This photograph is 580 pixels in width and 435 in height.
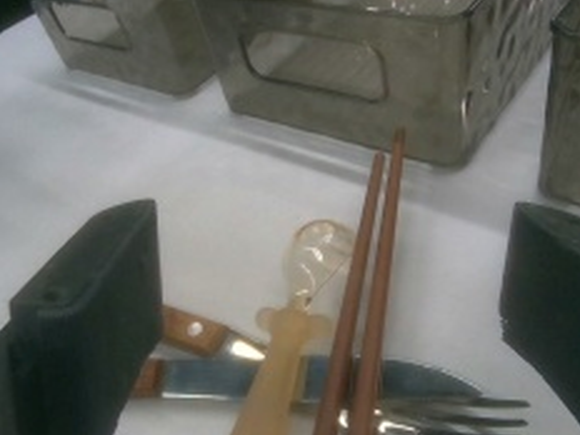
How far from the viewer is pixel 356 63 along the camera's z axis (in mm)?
259

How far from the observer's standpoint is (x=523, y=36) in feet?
0.84

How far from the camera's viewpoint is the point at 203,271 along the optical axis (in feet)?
0.79

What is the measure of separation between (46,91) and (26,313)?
392 mm

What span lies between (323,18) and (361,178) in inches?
3.01

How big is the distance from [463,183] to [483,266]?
4.8 centimetres

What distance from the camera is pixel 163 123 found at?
0.34 m

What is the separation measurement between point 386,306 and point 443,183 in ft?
0.27

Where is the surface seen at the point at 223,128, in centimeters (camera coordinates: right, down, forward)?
(-3.9, -5.3, 32.0)

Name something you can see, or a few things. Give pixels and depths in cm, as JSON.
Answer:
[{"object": "pale spoon", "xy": [291, 358], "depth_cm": 18.8}, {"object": "wooden-handled fork", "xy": [396, 431], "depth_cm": 17.2}]

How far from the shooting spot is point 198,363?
19.7cm

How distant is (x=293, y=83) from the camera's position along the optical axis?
273 millimetres

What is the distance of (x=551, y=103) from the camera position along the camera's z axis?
19.8cm

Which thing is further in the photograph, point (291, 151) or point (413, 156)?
point (291, 151)

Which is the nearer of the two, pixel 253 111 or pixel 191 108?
pixel 253 111

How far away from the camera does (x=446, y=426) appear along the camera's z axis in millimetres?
168

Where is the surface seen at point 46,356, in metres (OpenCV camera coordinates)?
(-0.029, 0.016, 0.064)

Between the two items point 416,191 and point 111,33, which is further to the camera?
point 111,33
